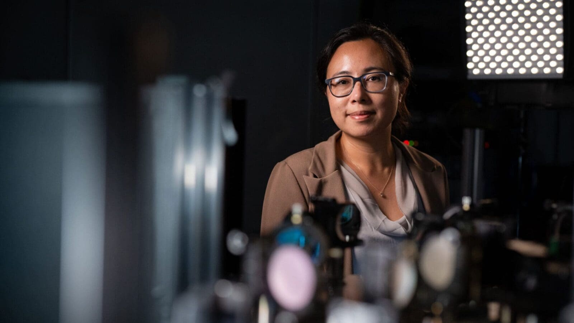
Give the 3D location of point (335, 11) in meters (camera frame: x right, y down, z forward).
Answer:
(0.22, -0.67, 2.23)

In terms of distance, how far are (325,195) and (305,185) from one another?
3.4 inches

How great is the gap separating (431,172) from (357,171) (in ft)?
0.86

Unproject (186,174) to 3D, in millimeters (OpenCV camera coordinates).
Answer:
(-388, 49, 1930)

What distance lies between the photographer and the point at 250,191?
222 cm

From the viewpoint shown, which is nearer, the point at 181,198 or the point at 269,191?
the point at 269,191

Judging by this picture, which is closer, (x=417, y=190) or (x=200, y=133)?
(x=417, y=190)

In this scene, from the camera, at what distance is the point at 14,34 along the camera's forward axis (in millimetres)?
1683

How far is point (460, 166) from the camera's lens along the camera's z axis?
6.86 ft

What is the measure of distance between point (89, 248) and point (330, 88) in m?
1.11

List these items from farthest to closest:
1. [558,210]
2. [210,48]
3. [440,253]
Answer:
[210,48] → [558,210] → [440,253]

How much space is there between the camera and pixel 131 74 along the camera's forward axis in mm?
1945

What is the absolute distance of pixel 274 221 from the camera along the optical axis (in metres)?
1.49

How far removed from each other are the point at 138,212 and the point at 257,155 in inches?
23.1

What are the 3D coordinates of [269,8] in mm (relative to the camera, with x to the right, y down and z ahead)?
(-79, -679, 2232)

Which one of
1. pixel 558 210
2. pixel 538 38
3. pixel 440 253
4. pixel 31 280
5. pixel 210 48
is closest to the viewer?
pixel 440 253

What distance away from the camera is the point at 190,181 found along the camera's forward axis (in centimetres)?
196

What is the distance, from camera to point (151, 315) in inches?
80.9

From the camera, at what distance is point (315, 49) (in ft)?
7.48

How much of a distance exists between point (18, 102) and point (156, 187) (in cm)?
56

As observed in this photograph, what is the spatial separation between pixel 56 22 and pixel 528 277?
5.66ft

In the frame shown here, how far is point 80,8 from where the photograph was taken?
6.13ft

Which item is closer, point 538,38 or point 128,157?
point 538,38
